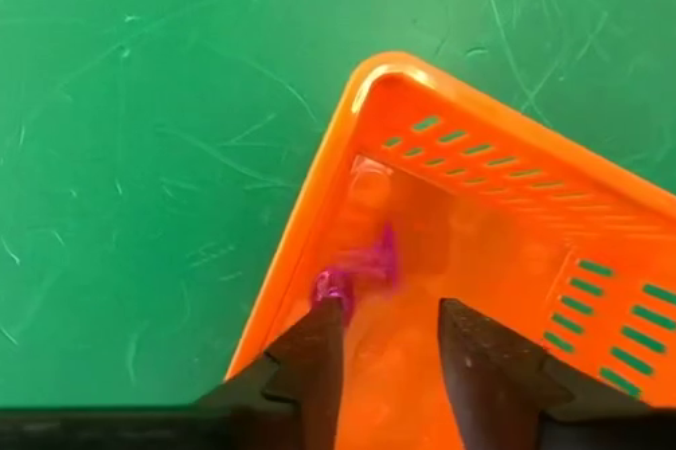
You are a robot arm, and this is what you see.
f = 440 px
### Gust hitting the orange tray located at (618, 243) on its outward-facing side: would it move left or right in the photo?
left

### Turning the image 90 degrees clockwise, in which half would the orange tray located at (618, 243) land, bottom or top?
bottom

